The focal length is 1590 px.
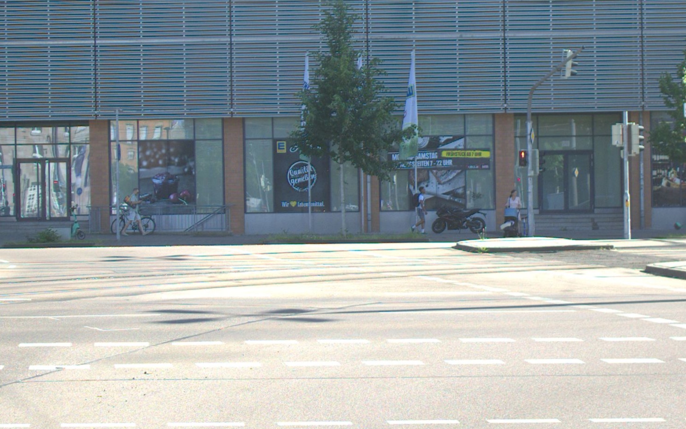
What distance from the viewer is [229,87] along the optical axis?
205 feet

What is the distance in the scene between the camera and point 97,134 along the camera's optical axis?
65.5 metres

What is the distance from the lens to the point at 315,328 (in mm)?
16452

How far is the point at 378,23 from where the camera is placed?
62.4 metres

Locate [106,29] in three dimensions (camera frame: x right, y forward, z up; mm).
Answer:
(-9321, 62572, 7242)

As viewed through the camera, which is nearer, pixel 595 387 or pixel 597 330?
pixel 595 387

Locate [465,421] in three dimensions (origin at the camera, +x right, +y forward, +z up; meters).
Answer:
(0.81, 10.53, -1.36)

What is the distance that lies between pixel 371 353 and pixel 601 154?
52.0 metres

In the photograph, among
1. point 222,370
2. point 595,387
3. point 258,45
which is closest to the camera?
point 595,387

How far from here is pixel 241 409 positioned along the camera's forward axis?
35.5 ft

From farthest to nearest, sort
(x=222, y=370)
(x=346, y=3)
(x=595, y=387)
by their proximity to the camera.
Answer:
1. (x=346, y=3)
2. (x=222, y=370)
3. (x=595, y=387)

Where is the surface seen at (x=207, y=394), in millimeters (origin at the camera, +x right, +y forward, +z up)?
(-982, 11558, -1298)

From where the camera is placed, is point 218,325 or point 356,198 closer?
point 218,325

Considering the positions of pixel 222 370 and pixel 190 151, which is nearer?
pixel 222 370

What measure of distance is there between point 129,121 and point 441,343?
162ft

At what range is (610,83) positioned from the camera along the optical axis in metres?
62.4

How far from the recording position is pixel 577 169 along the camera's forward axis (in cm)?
6505

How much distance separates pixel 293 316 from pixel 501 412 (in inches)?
289

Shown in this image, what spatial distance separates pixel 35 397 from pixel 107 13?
173ft

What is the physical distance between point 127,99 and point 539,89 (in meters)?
16.2

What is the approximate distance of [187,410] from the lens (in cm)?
1083

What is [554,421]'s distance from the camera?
416 inches

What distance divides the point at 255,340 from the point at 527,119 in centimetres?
4859
